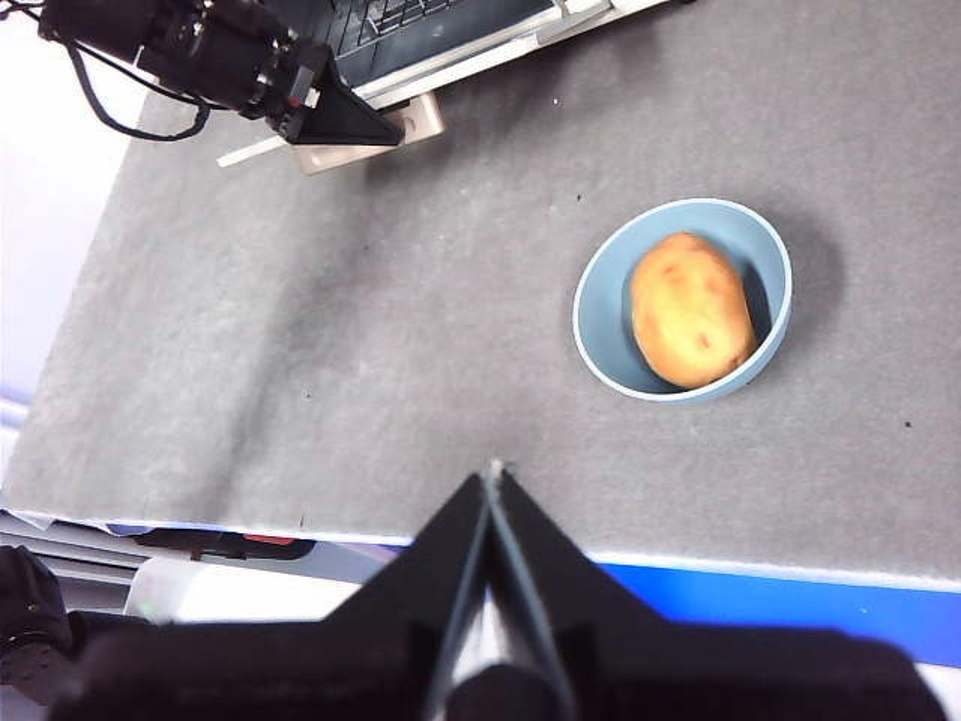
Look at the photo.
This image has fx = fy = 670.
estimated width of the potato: 0.06 metres
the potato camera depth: 0.36 metres
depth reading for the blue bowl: 0.38 metres
